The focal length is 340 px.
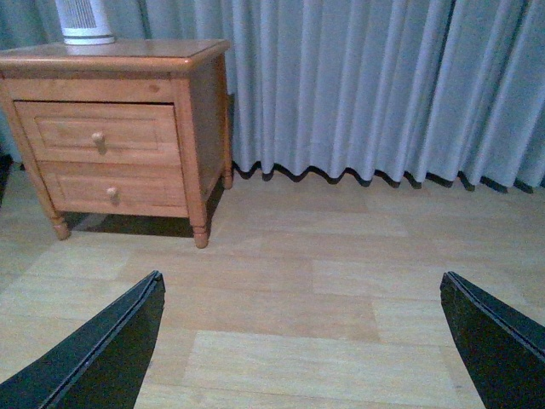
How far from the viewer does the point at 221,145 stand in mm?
1098

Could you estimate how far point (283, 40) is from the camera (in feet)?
3.288

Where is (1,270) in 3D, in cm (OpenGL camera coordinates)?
(-73.1, -16.7, -90.4)

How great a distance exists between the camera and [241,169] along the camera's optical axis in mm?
1275

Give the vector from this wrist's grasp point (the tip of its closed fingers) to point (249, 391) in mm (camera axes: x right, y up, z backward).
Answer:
(-50, -313, -517)

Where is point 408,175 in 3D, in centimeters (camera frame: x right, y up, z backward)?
(54.2, 13.4, -135.2)

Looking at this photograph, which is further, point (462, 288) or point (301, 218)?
point (301, 218)

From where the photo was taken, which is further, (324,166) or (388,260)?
(324,166)

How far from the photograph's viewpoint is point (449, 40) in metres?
0.949

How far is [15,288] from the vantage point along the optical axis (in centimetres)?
84.3

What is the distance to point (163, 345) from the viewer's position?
70.1cm

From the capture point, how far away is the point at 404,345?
2.295 ft

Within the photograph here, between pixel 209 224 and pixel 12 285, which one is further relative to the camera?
pixel 209 224

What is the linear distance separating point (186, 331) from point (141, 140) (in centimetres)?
43.8

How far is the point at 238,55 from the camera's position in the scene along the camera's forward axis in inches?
40.42

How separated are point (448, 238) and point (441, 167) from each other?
0.973 feet

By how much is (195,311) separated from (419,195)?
892mm

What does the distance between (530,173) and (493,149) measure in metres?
0.155

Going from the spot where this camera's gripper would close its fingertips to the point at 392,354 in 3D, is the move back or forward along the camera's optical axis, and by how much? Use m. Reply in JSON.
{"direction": "forward", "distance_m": 0.582}

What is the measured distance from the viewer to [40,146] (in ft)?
2.605

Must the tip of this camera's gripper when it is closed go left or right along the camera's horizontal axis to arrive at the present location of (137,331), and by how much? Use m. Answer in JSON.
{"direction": "left", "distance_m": 0.042}

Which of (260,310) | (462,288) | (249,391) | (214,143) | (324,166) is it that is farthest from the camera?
(324,166)

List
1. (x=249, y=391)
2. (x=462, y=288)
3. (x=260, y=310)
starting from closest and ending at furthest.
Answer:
(x=462, y=288) → (x=249, y=391) → (x=260, y=310)

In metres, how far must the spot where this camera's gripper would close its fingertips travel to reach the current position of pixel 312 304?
0.734

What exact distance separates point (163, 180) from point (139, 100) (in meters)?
0.189

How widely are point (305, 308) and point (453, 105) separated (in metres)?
0.787

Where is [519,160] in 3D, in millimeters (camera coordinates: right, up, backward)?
(793, 155, -1082)
